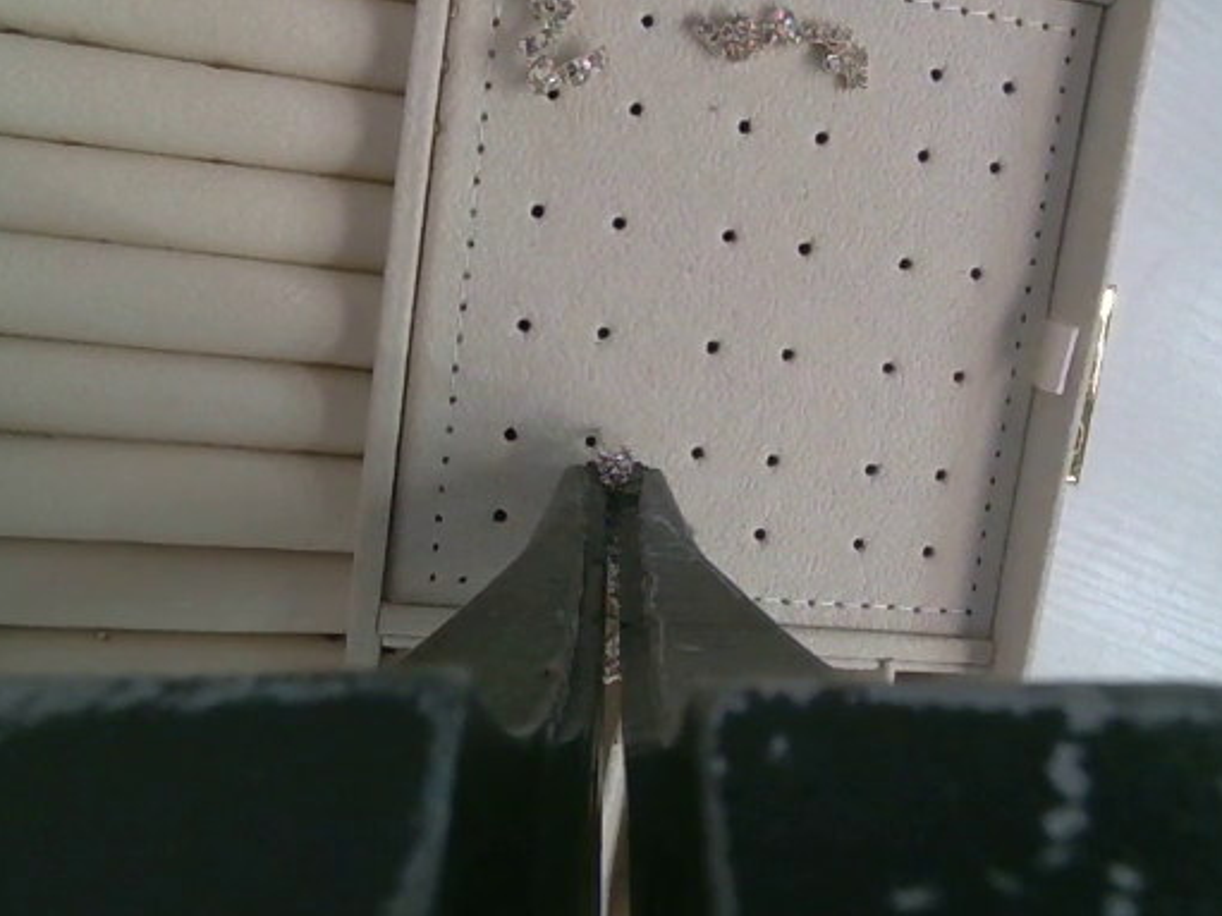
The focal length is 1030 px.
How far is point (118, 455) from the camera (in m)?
0.144
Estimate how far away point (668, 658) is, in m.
0.080
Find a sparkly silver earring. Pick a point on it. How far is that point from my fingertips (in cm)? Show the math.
Where the fingertips would meet: pixel (616, 487), depth ≈ 14.9 cm
Sparkly silver earring: pixel (737, 37), depth ≈ 14.5 cm
Forward = object depth − fingertip depth = 14.5 − 14.9 = -0.4 cm
Right of the fingertips ≈ 1.7 cm
Down from the fingertips ≈ -6.4 cm
Straight-line distance = √(forward² + right² + down²) = √((-0.4)² + 1.7² + (-6.4)²) = 6.6 cm
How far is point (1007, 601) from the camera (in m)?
0.164
